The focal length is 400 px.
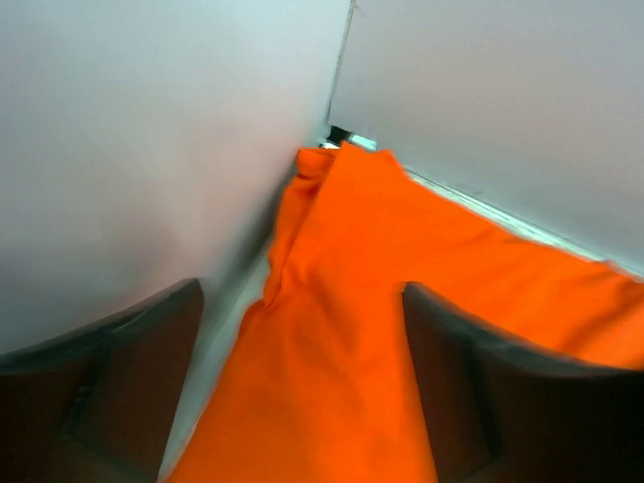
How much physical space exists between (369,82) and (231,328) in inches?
6.71

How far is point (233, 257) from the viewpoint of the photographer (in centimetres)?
21.1

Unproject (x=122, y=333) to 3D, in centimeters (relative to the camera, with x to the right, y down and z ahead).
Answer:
(-4.5, 2.1, 9.3)

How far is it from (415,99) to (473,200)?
0.302 feet

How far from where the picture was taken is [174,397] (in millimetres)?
123

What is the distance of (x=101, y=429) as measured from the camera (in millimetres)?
82

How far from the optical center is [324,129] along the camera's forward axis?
284 mm

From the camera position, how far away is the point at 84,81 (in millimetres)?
73

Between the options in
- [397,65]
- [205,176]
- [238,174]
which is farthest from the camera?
[397,65]

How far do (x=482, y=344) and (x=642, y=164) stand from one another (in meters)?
0.195

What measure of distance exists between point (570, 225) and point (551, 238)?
0.014 metres

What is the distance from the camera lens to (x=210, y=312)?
21.0cm

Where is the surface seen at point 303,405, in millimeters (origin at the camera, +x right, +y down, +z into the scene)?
(-6, 83, 206)

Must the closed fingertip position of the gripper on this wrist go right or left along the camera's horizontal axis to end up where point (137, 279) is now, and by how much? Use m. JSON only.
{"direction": "left", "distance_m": 0.052}

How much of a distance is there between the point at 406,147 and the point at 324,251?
4.11 inches

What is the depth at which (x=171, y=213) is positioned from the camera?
129 millimetres

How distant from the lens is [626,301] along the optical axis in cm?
23.1

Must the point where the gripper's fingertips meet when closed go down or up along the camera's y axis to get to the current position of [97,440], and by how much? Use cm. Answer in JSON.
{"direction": "down", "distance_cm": 2.3}

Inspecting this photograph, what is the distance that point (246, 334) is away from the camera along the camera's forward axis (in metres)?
0.219

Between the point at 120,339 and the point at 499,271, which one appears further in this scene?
the point at 499,271

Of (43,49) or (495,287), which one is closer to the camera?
(43,49)

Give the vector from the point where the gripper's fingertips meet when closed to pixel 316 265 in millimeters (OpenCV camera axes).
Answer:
(7, -5, 79)

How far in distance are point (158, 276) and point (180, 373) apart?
3.5 cm

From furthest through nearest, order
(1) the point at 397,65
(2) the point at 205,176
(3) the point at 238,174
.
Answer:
1. (1) the point at 397,65
2. (3) the point at 238,174
3. (2) the point at 205,176

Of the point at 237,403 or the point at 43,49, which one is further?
the point at 237,403

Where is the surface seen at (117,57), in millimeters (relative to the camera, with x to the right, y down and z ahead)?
(-39, -37, 78)

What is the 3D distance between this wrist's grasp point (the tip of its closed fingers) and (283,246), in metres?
0.081
